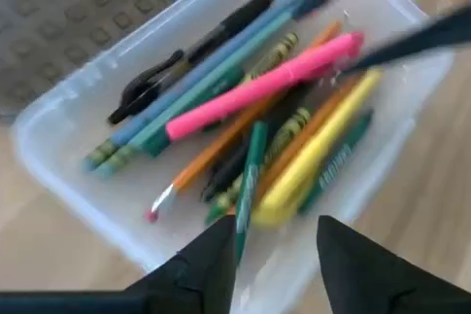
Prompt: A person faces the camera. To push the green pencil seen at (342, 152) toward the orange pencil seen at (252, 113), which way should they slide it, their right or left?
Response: right

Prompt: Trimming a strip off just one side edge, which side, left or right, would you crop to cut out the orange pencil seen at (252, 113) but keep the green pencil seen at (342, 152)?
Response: left

